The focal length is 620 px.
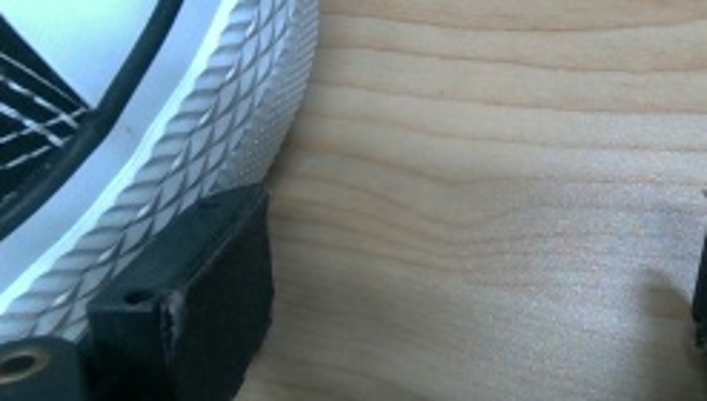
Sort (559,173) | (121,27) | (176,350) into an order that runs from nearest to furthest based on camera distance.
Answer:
1. (176,350)
2. (121,27)
3. (559,173)

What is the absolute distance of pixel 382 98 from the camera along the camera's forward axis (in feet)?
0.41

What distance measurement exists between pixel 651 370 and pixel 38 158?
9.3cm

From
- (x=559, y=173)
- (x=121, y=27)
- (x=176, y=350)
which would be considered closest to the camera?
(x=176, y=350)

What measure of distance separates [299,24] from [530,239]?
5.5cm

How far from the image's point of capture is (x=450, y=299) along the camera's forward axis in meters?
0.10

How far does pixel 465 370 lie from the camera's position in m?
0.10

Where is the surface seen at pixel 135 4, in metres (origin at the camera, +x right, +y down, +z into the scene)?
(-0.029, -0.027, 0.088)

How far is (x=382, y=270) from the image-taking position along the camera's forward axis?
0.356 ft

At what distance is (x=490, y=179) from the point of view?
11.5cm

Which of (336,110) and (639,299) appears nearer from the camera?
(639,299)

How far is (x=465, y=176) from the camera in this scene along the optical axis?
0.12 m

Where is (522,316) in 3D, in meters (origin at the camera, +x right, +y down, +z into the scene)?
(0.028, 0.019, 0.102)

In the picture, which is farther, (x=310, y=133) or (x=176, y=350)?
(x=310, y=133)

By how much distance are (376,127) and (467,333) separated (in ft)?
0.15

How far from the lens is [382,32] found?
135 millimetres

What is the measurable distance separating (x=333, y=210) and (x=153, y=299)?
5.5 centimetres

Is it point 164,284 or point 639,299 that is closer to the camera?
point 164,284

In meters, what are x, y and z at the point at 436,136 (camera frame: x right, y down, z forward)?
(0.016, -0.013, 0.121)

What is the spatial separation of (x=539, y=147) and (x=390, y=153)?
0.03 metres

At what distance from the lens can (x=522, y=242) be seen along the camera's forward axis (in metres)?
0.11

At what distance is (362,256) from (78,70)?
52 mm

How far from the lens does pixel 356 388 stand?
99 mm
